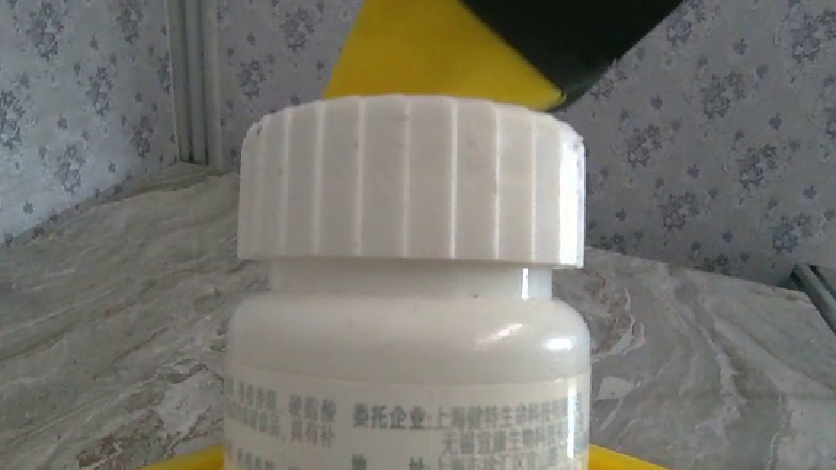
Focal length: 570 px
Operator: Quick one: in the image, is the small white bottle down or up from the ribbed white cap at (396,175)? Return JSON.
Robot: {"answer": "down"}
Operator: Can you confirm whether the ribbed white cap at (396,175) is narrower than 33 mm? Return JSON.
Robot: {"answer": true}
